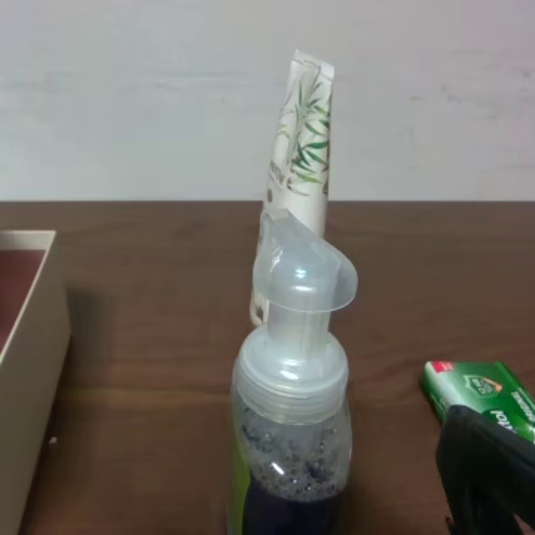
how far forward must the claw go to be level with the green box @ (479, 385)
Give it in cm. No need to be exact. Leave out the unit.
17
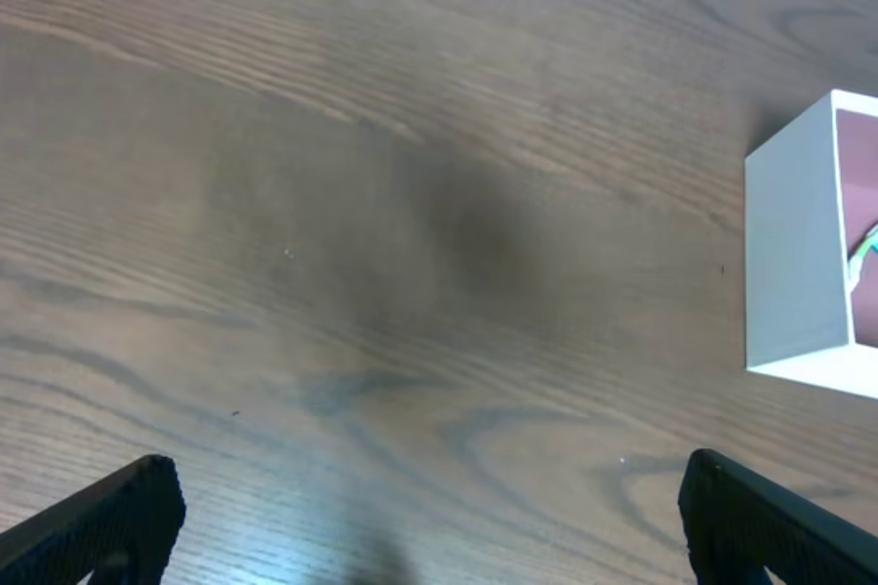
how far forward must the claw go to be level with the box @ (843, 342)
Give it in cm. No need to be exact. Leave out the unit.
20
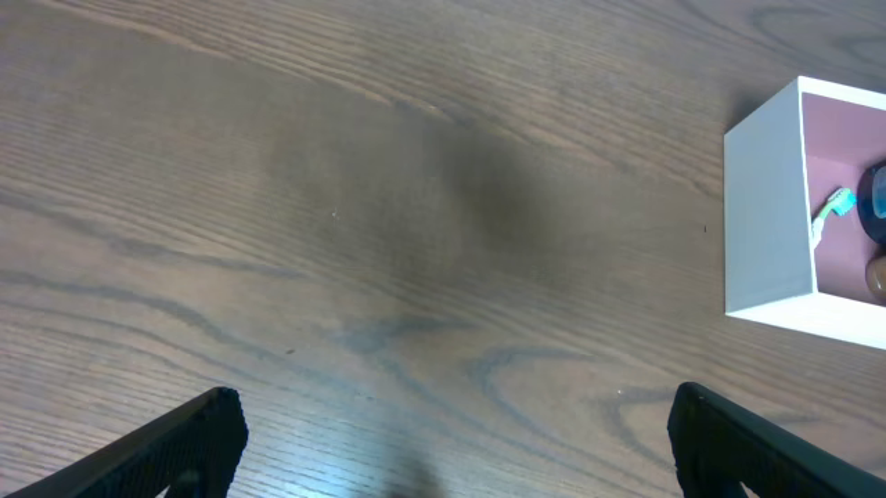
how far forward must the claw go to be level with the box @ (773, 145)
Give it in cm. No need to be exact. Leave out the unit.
31
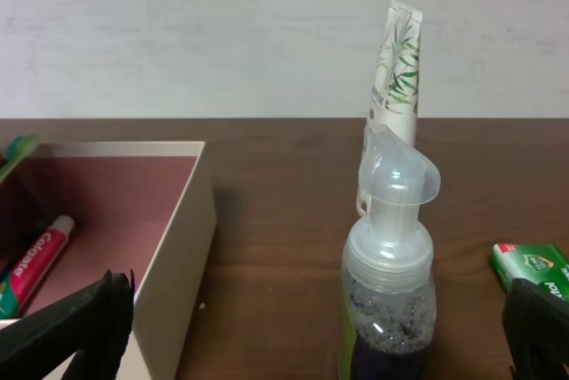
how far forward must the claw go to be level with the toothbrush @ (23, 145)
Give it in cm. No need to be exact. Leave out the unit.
24
